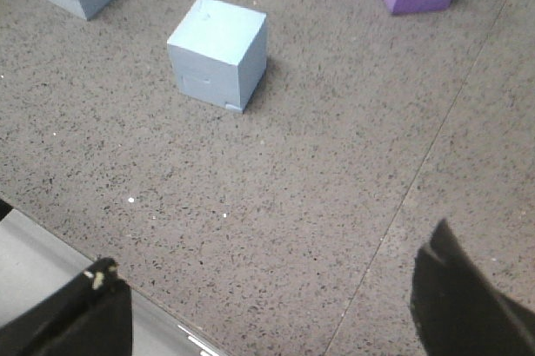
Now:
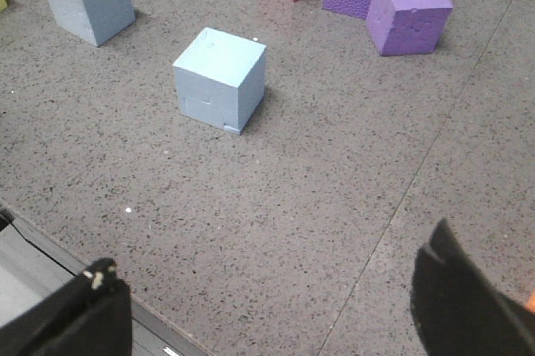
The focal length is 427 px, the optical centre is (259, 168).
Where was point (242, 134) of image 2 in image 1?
[245, 112]
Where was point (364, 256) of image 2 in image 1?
[375, 240]
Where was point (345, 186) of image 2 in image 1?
[355, 165]
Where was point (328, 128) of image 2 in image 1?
[336, 101]
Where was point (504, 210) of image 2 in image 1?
[523, 185]
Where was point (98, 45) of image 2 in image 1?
[88, 19]
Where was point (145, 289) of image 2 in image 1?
[153, 282]
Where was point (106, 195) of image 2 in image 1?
[107, 185]
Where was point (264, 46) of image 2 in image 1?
[263, 15]
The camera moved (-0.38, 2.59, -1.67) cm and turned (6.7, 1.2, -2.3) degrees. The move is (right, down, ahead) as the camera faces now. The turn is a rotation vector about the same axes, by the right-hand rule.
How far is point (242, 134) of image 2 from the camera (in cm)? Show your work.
In image 1: (245, 112)
Lens distortion: small
Without the rotation = (245, 112) rotated by (-6.7, -1.2, 2.3) degrees = (237, 162)
Disparity in y = 162 - 134 = 28 px
Pixels from centre = 162 - 168 = -6 px
Depth = (focal length * move down - pixels from centre * move ahead) / disparity = (427 * 2.59 - (-6) * (-1.67)) / 28 = (1105.93 - 10.02) / 28 = 1095.91 / 28 = 39.1 cm
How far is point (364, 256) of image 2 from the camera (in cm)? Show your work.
In image 1: (375, 240)
Lens distortion: small
Without the rotation = (375, 240) rotated by (-6.7, -1.2, 2.3) degrees = (364, 297)
Disparity in y = 297 - 256 = 41 px
Pixels from centre = 297 - 168 = 129 px
Depth = (focal length * move down - pixels from centre * move ahead) / disparity = (427 * 2.59 - 129 * (-1.67)) / 41 = (1105.93 - (-215.43)) / 41 = 1321.36 / 41 = 32.2 cm
